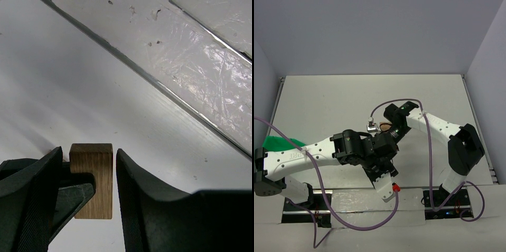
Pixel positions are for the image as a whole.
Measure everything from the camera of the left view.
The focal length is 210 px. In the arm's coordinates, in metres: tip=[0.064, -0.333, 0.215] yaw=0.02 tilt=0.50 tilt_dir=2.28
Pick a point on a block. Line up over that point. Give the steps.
Block: at (104, 181)
Going straight down, the gripper lands at: (88, 151)
Gap right in the image ≈ 0.015 m
Gap up in the image ≈ -0.018 m
Image right, in the arm's axes = (cos(yaw), sin(yaw)) = (cos(0.02), sin(0.02)) = (1.000, 0.020)
Image up, in the arm's axes = (-sin(yaw), cos(yaw)) = (-0.020, 1.000)
Move = gap right × image right + gap up × image up = 0.015 × (1.000, 0.020) + (-0.018) × (-0.020, 1.000) = (0.015, -0.018) m
Goal = tip + move = (0.064, -0.333) + (0.015, -0.018) = (0.079, -0.351) m
Length of the move = √(0.015² + (-0.018)²) = 0.023 m
Lined up before the move (within 0.02 m)? 0.023 ≥ 0.02, so no
